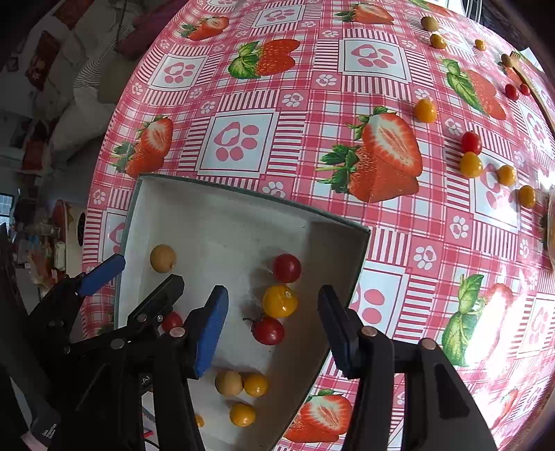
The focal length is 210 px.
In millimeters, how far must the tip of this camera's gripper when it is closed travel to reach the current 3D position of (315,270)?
40

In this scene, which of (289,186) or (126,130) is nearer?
(289,186)

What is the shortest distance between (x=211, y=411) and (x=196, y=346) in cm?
18.5

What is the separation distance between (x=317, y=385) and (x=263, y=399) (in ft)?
0.171

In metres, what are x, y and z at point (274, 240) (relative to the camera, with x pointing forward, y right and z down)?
(0.163, 0.002, 0.003)

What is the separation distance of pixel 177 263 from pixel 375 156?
0.200 metres

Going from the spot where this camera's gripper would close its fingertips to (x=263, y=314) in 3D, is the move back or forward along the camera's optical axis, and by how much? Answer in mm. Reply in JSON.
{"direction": "forward", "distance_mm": 24}

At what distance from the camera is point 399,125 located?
139 mm

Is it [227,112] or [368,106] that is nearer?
[368,106]

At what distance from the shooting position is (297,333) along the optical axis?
0.152 m

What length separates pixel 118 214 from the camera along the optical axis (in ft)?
0.705

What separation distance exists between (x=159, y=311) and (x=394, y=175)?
7.52 inches

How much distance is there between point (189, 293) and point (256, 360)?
0.283 ft

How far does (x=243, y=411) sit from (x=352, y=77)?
332 millimetres

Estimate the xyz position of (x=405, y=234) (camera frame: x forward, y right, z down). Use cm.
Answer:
(13.7, 9.9, -0.2)

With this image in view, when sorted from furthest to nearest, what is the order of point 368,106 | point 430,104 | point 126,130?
point 126,130 → point 368,106 → point 430,104

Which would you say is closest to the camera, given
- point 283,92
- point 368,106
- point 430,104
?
point 430,104

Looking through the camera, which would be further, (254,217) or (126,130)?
(126,130)

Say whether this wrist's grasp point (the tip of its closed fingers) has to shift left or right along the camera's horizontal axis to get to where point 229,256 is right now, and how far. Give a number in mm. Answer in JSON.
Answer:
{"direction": "left", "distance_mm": 37}

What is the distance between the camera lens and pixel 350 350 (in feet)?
0.226

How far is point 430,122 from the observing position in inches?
4.90

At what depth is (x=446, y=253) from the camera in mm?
123

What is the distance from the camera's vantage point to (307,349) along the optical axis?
5.83 inches

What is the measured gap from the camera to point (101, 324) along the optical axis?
0.206 m

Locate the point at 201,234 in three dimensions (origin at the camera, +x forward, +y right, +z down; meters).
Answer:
(0.185, -0.064, -0.002)

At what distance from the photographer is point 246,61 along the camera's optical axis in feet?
0.633

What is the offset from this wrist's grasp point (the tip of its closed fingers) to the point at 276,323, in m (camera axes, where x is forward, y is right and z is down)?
(0.015, 0.002, 0.026)
